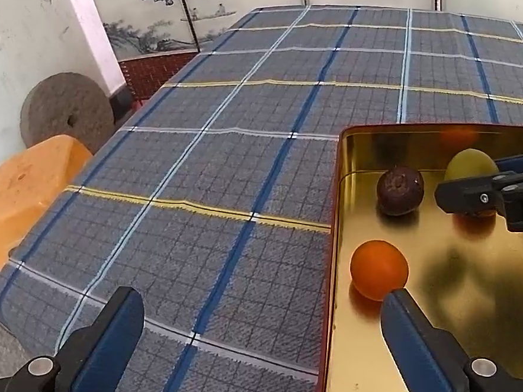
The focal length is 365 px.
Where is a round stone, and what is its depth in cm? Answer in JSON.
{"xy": [67, 112], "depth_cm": 143.0}
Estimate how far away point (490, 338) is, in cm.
17.7
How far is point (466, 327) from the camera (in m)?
0.19
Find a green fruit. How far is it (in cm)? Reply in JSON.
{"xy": [470, 166], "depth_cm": 21.2}
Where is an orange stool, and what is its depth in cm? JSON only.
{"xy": [33, 193], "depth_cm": 69.2}
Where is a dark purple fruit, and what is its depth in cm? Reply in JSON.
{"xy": [400, 191], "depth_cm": 25.0}
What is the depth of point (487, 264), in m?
0.21
